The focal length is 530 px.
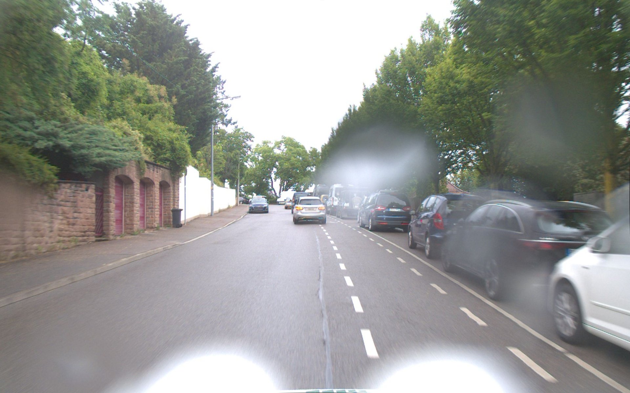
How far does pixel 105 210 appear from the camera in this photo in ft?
60.0

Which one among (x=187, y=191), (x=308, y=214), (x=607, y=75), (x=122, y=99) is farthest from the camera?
(x=187, y=191)

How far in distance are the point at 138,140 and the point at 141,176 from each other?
68.9 inches

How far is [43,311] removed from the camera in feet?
23.9

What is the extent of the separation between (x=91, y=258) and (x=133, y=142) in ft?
31.0

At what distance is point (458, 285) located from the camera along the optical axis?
9193mm

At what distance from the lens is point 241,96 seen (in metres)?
41.8

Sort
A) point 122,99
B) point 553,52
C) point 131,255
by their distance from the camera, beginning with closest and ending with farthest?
point 553,52
point 131,255
point 122,99

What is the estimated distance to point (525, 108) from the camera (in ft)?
41.2

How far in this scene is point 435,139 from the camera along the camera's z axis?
22238 millimetres

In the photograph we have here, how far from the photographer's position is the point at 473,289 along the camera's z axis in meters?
8.79

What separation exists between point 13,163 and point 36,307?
5.92 m

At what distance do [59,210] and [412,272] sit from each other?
399 inches

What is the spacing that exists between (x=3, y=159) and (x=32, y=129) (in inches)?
163

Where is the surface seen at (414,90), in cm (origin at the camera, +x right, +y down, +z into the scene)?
(403, -420, 2268)

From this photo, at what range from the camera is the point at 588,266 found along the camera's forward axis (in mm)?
5552

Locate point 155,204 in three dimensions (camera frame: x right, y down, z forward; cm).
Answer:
(-768, 49, 2466)

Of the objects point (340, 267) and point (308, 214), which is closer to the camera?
point (340, 267)

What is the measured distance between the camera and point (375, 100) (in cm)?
2298

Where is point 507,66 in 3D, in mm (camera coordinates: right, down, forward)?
(4365, -2817, 12337)

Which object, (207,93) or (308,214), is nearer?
(308,214)

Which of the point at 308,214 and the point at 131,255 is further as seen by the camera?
the point at 308,214

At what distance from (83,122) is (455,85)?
12.3 m
